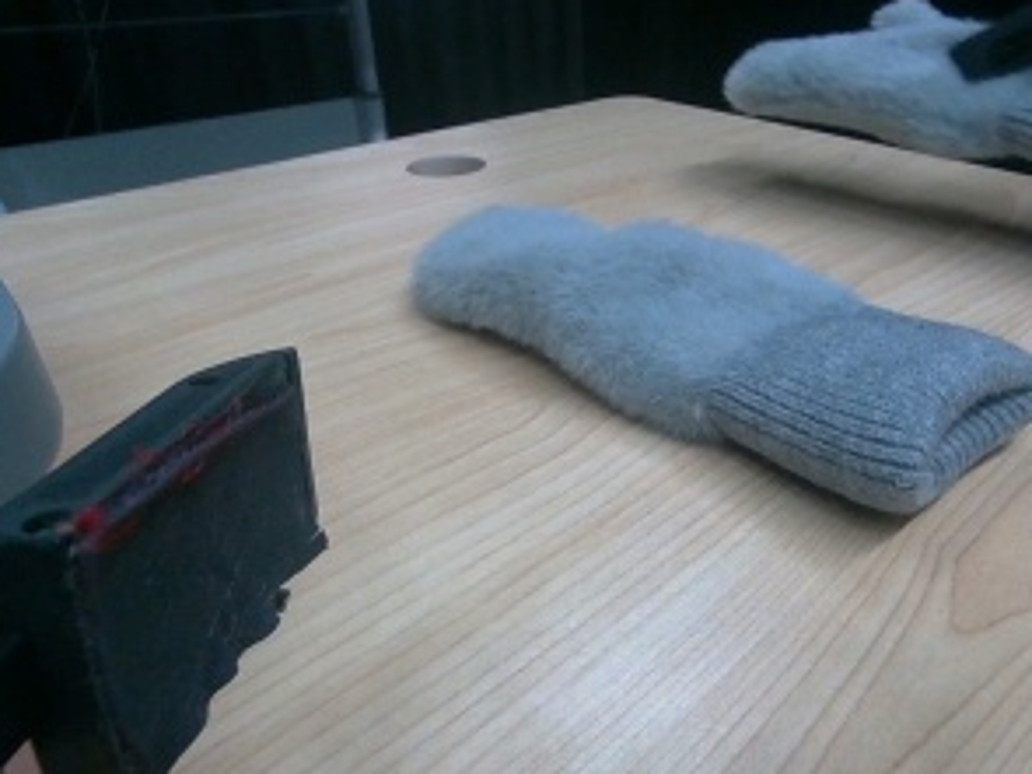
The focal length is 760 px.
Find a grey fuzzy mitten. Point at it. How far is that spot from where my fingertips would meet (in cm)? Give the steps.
Where the fingertips would meet: pixel (670, 408), depth ≈ 11.4 cm
Grey fuzzy mitten: pixel (722, 344), depth ≈ 22.7 cm
Ahead = object depth - fingertip depth = 22.7 - 11.4 = 11.3 cm
Right of the fingertips ≈ 2.5 cm
Down from the fingertips ≈ -1.1 cm
Total distance = √(ahead² + right² + down²) = √(11.3² + 2.5² + (-1.1)²) = 11.6 cm
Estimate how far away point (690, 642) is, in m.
0.162
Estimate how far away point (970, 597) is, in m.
0.173
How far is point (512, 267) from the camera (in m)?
0.266
